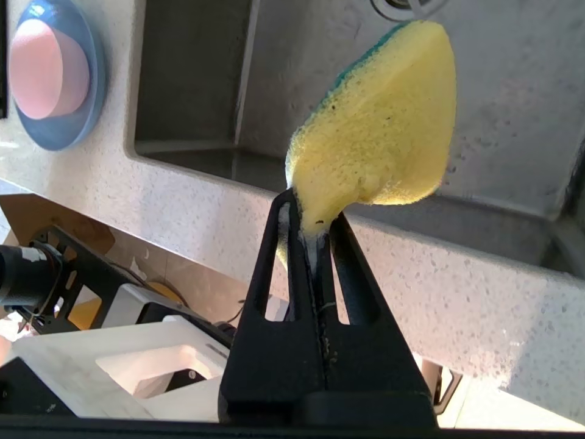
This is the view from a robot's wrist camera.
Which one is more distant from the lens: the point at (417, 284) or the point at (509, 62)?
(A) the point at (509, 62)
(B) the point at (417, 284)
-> (A)
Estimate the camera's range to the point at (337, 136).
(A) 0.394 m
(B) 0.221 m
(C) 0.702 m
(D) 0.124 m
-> (D)
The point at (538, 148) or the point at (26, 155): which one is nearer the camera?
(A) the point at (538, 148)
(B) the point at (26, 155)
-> (A)
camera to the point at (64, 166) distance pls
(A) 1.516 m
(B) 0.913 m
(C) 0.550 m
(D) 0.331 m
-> (C)
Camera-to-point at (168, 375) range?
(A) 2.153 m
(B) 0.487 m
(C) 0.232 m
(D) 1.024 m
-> (B)
